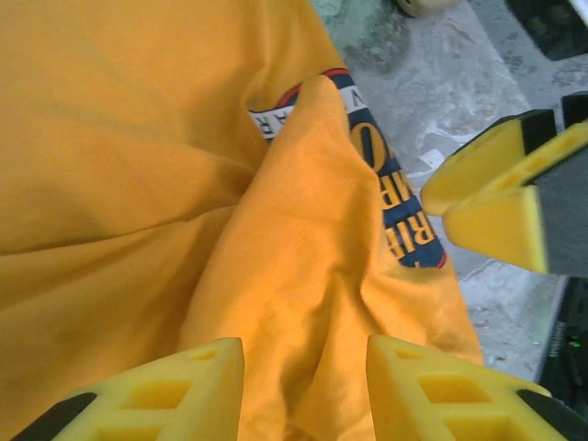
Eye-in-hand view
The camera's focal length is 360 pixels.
Compute the depth of pixel (50, 323) in camera coordinates. [centimeters] No need to be exact. Leave out the unit.
Answer: 13
I'm trying to figure out how much farther back pixel (522, 110) is than pixel (105, 27). Any idea? [centimeters] No need to be exact. Leave out the unit.
Answer: 24
Distance from camera: which is greater, pixel (47, 288) or pixel (522, 63)?
Answer: pixel (522, 63)
Am I right that pixel (219, 100) is closer to the camera than pixel (397, 177), or not? (Y/N)
Answer: Y
what is distance between pixel (219, 100) and pixel (50, 323)
[centimeters] No need to be exact. Leave out the unit.
Answer: 14
Kindly provide the distance between pixel (105, 27) and pixel (522, 110). [centimeters] No need to be exact. Leave out the unit.
Answer: 44
